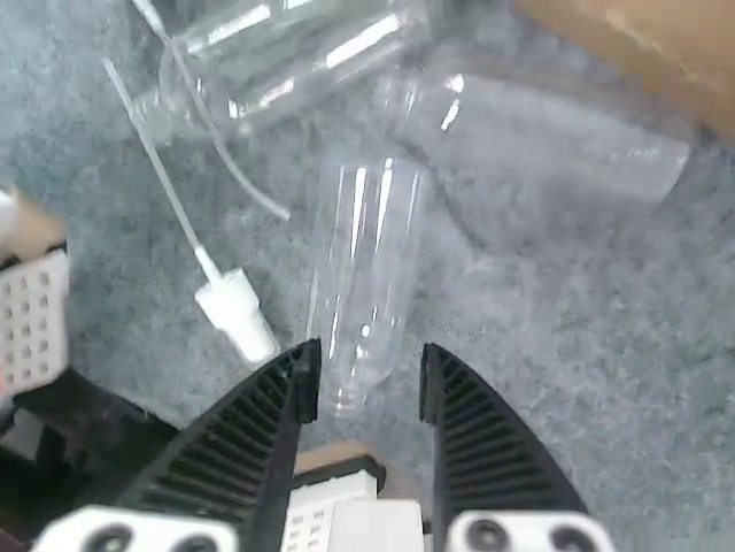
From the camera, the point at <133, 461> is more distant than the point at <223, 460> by 15.8 centimetres.
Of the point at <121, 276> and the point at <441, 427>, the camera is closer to the point at <441, 427>.
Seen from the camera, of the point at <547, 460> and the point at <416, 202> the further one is the point at <416, 202>.
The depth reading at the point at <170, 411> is 24.5 centimetres.
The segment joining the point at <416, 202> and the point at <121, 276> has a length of 13.4 centimetres.
